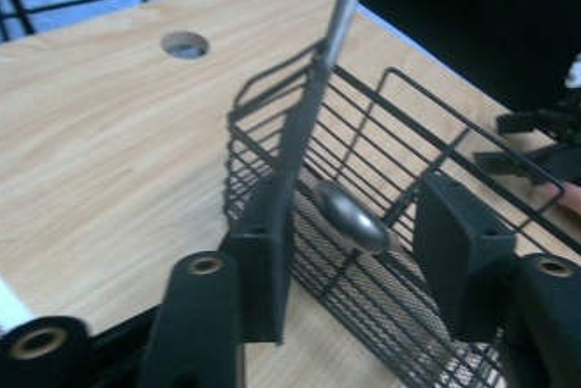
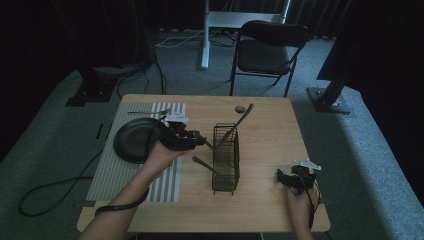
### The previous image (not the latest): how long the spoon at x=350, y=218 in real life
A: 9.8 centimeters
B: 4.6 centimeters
B

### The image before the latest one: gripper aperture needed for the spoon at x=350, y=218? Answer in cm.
1.6 centimeters

